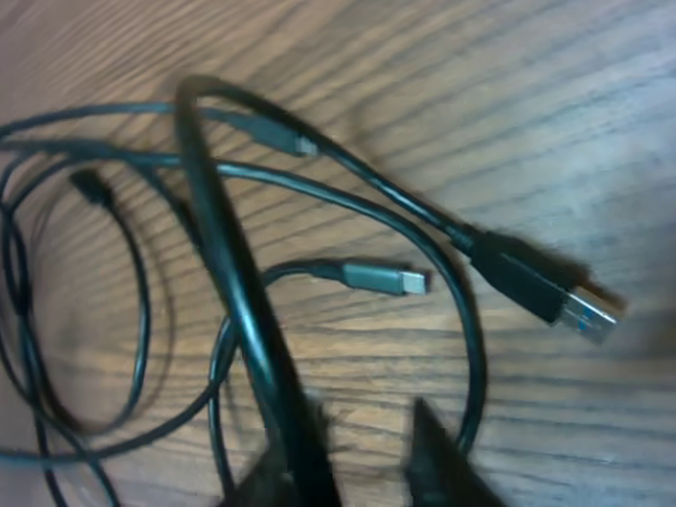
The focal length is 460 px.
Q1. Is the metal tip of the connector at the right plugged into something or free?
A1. It is free and not plugged into anything.

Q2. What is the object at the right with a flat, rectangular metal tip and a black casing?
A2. It is a USB plug.

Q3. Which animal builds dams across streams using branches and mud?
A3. The beaver builds dams from branches and mud.

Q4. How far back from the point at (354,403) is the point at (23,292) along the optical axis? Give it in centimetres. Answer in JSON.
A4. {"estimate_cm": 13.4}

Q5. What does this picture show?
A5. Several black cables with connectors on their ends lie loosely across a wooden surface, with blurry dark gripper parts at the bottom edge.

